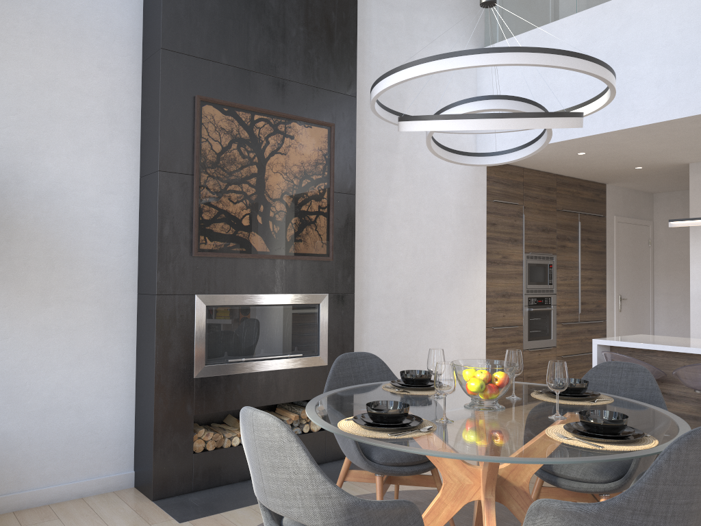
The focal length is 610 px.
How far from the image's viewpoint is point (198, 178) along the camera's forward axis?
3.72m

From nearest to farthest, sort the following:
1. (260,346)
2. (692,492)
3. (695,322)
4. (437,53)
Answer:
(692,492)
(260,346)
(437,53)
(695,322)

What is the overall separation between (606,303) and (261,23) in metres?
5.34

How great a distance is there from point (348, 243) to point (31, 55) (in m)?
2.31

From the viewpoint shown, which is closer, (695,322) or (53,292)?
(53,292)

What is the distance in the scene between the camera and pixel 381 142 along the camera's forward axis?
5.12 meters

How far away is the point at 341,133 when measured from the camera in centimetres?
446

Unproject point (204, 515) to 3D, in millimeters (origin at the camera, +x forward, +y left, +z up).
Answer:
(3340, 804, -1388)

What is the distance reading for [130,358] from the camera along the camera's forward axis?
3.79 meters

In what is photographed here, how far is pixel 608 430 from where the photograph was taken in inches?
79.2

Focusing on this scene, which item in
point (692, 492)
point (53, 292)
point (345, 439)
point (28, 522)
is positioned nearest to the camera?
point (692, 492)

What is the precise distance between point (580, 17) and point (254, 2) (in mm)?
2762

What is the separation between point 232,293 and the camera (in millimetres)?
3883

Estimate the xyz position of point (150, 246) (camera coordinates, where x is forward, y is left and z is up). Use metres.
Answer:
(3.67, 1.21, 0.10)

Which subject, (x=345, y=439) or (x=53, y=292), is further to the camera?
(x=53, y=292)

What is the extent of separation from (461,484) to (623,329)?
230 inches

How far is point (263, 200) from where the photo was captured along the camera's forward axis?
13.2ft

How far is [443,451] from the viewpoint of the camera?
1.89m

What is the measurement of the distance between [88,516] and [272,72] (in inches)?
115

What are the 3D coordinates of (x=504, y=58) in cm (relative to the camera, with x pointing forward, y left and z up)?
(209, -53, 70)

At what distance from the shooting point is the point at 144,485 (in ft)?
11.9

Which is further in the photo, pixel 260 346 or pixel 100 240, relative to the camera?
pixel 260 346

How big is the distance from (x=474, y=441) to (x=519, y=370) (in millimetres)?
797
